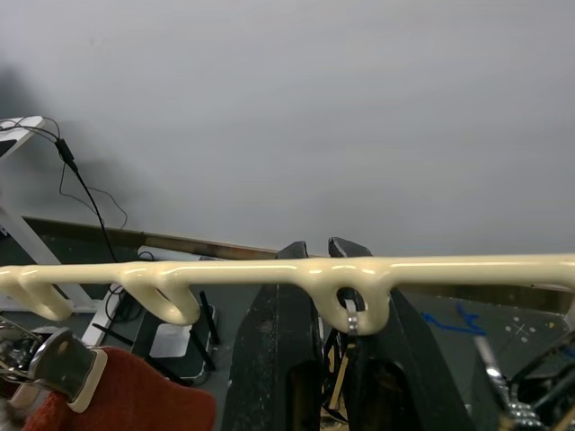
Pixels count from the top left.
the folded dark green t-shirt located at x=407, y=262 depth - not in view
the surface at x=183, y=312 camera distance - 2.9 inches
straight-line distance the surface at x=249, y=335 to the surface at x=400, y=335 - 1.1 inches
